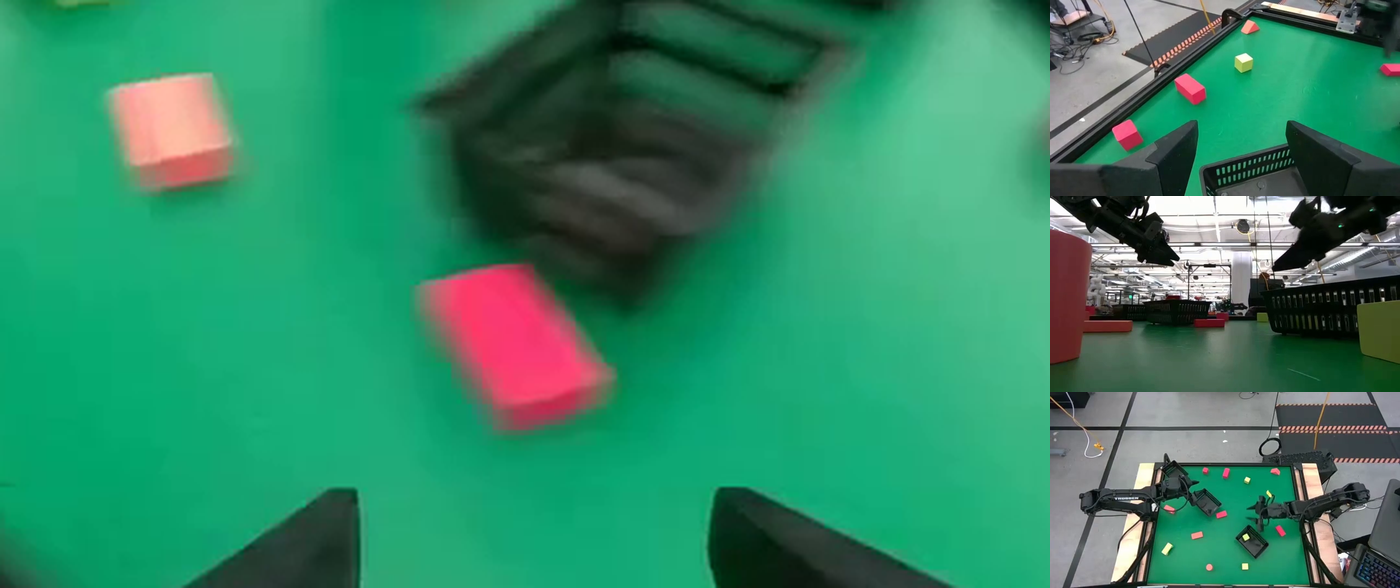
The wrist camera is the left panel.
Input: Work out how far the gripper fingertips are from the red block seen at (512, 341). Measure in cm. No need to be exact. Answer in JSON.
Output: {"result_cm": 17}
